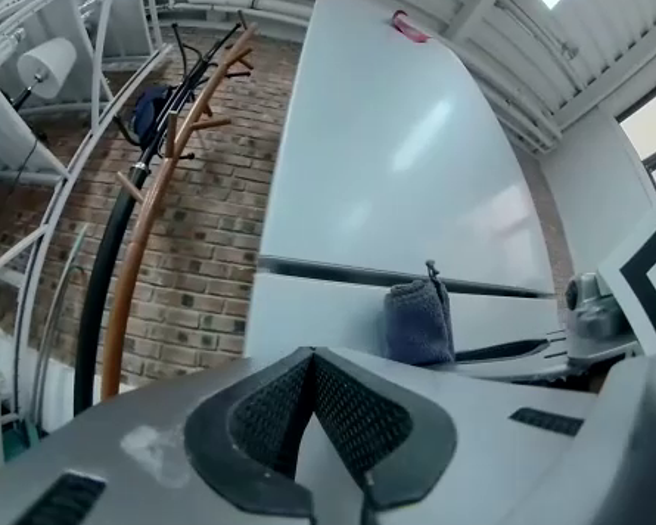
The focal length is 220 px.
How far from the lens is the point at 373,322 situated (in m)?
0.168

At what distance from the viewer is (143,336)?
573mm

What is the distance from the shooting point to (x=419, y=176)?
9.17 inches

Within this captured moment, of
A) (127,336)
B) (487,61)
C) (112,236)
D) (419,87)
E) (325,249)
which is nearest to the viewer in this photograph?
(325,249)

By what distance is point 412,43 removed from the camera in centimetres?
39.3

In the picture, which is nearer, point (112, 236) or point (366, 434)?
point (366, 434)

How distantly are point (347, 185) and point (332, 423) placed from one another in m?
0.176

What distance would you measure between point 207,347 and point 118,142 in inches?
37.79

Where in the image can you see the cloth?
(417, 323)

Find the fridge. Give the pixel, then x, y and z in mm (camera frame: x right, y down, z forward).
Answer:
[392,182], at (67, -80, 214)

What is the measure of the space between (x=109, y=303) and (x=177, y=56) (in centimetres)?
144.9

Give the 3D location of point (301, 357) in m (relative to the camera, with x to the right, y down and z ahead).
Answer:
(-0.012, 0.045, 0.101)

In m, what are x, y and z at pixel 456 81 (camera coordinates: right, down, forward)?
(0.322, -0.425, 0.406)

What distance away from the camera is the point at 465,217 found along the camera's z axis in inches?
9.55

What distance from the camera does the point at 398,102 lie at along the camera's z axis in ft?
0.888

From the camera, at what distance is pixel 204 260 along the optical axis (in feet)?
2.284

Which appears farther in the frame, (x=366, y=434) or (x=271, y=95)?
(x=271, y=95)

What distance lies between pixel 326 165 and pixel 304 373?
0.551ft

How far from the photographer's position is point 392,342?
141 mm
